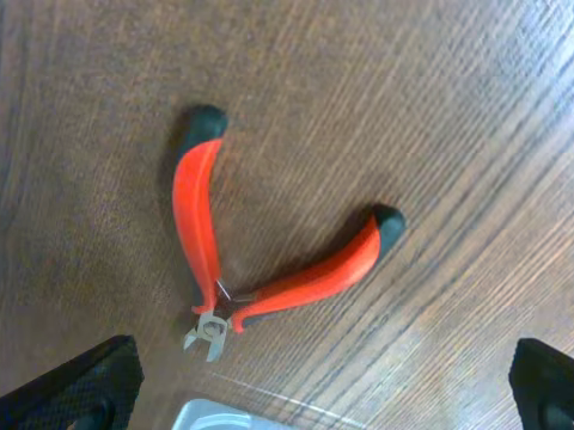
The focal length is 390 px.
Operator: From the camera, how far is the spot at [516, 56]?
Robot: about 11.6 cm
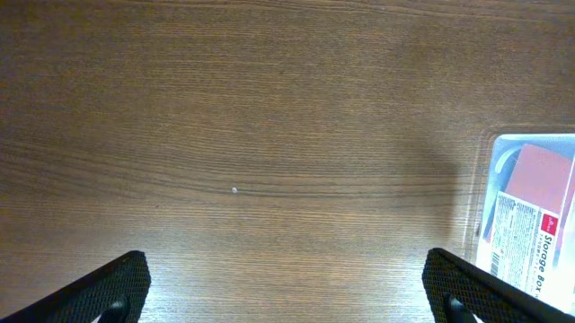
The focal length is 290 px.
Operator: From the camera, how far is the spot at [441, 121]?
Robot: about 26.4 cm
